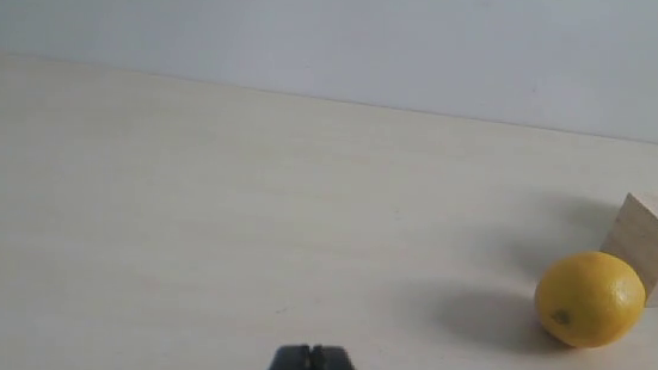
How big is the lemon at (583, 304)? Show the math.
Actual size ≈ 6.3 cm
Edges: (553, 335), (624, 263)
Apparent size = √((624 - 553)² + (335 - 263)²) = 101 px
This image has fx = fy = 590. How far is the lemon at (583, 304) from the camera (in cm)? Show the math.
Depth = focal length × actual size / apparent size = 590 × 6.3 / 101 = 36.8 cm
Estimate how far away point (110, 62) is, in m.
0.668
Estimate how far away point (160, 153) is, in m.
0.530
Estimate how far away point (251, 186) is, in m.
0.502
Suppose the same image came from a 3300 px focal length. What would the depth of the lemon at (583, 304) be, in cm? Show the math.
Depth = focal length × actual size / apparent size = 3300 × 6.3 / 101 = 205.8 cm
